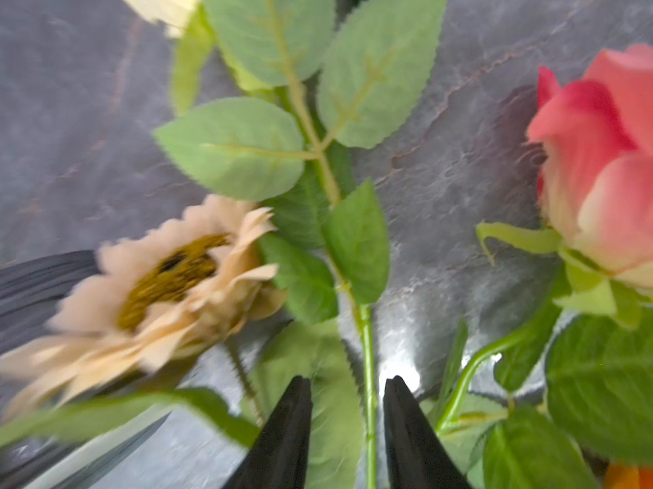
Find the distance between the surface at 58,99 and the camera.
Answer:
15.8 cm
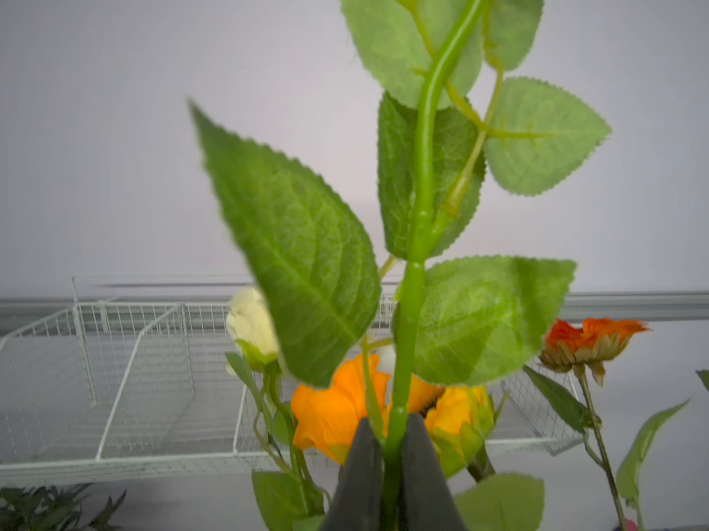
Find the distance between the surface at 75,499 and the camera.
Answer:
37.0 cm
